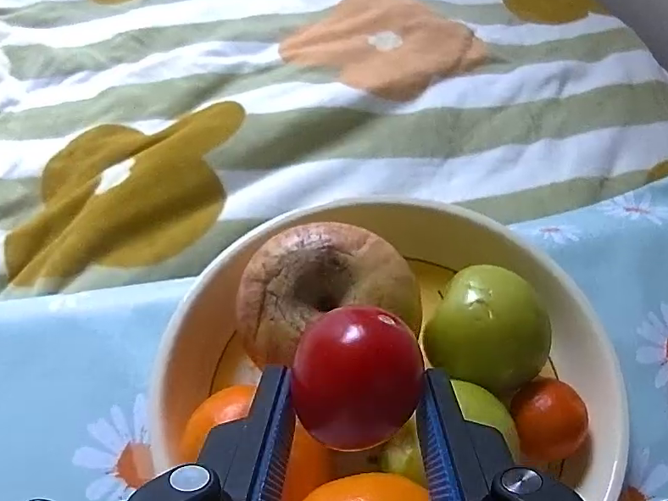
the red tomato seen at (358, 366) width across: 28 millimetres
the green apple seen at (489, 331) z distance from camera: 196 millimetres
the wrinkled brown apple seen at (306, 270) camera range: 189 millimetres
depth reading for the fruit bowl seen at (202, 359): 216 millimetres
